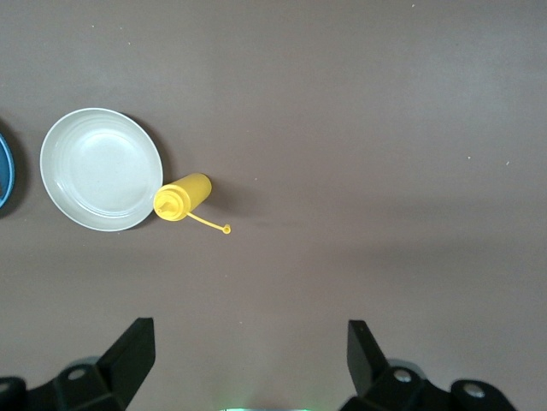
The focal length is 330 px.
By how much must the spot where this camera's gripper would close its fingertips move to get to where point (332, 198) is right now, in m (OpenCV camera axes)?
(0.105, -0.074, 0.390)

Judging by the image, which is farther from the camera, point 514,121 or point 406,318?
point 406,318

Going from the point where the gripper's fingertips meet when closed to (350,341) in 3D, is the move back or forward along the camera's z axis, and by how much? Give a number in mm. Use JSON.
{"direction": "back", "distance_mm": 24}

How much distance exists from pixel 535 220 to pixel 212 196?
21.64 inches

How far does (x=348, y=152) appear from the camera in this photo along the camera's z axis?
536 millimetres

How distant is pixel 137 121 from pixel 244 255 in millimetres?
284

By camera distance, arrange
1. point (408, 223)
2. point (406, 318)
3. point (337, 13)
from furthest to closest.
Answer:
point (406, 318), point (408, 223), point (337, 13)

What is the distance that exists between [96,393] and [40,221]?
598 millimetres

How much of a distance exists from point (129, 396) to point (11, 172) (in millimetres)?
570

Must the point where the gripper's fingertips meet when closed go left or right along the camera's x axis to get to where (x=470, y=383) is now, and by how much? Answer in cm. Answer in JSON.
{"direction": "right", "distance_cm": 6.9}

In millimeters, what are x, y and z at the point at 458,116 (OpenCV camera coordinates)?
(290, -144, 520)

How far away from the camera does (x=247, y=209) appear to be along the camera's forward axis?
0.561 m

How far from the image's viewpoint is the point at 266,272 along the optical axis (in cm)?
58.8

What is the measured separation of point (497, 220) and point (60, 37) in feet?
2.514

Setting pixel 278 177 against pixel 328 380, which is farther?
pixel 328 380

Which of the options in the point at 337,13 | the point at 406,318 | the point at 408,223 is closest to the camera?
the point at 337,13

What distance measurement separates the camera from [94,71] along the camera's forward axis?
51.5 centimetres

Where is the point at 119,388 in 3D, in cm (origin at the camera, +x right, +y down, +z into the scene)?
(-5.6, 6.4, 11.6)

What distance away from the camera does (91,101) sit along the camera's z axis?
0.525 meters

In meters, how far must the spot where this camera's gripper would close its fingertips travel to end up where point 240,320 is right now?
0.476

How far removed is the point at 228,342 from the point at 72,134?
0.452 metres

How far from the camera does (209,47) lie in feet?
1.652

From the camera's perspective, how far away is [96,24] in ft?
1.637

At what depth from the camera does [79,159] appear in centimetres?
54.2

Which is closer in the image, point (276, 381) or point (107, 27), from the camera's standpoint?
point (107, 27)

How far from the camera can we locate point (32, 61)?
20.19 inches

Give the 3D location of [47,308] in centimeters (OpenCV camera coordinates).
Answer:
(-42.8, 19.0, 61.4)
